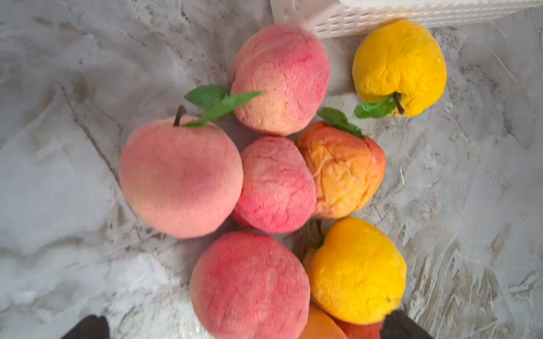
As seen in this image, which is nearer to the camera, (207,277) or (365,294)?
(207,277)

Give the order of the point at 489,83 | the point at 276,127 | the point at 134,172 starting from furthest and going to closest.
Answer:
the point at 489,83
the point at 276,127
the point at 134,172

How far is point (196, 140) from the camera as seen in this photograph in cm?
14.5

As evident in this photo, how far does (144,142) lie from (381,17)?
19.4cm

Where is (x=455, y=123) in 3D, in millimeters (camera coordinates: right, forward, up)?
(212, 364, 51)

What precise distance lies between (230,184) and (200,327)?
11.8 cm

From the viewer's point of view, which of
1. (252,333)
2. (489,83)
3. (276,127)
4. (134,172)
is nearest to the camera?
(134,172)

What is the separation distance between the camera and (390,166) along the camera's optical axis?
311mm

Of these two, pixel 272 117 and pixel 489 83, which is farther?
pixel 489 83

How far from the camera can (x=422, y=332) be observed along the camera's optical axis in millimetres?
87

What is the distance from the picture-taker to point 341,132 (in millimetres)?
214

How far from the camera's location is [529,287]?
1.504ft

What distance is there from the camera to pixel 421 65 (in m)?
0.231

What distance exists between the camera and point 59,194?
167mm

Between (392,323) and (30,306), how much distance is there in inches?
7.56

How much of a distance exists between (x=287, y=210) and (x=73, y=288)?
0.138 meters

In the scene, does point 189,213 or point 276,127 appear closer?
point 189,213

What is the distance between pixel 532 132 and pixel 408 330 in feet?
1.646

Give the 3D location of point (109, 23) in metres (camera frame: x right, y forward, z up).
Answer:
(-0.104, 0.178, 0.088)

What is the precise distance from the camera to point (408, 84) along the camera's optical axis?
0.239 metres

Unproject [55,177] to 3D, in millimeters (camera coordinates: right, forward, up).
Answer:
(-130, 166, -4)

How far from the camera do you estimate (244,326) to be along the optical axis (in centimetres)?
16.5

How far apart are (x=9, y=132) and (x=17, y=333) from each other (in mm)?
108
